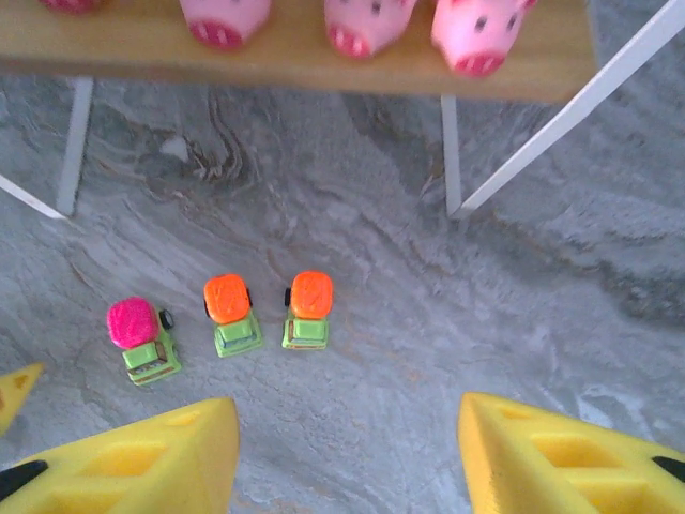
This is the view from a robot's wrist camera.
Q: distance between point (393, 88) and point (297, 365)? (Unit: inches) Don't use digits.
eight inches
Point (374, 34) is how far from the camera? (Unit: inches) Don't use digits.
six inches
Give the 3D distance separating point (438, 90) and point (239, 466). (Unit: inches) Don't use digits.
ten inches
